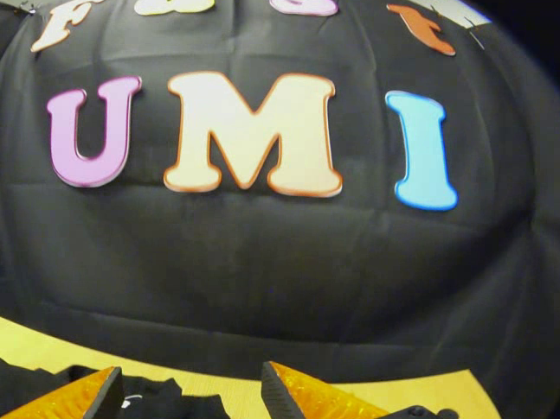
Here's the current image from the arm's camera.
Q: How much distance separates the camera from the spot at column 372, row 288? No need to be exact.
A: 23 in
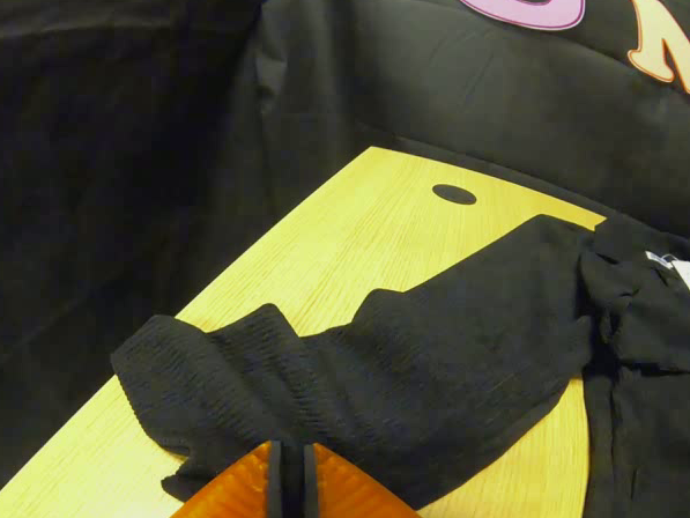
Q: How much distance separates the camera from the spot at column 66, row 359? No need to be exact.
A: 12 in
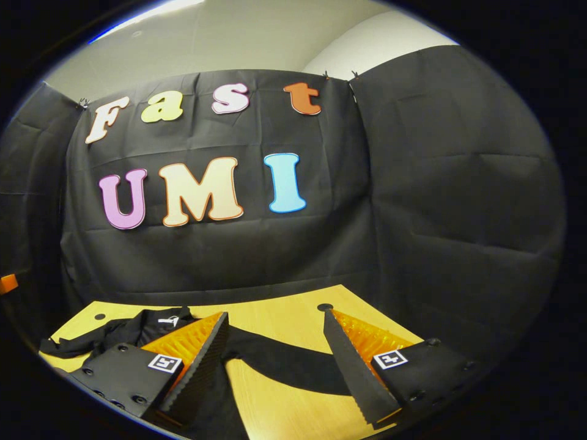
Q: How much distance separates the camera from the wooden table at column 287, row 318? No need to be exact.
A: 21 in
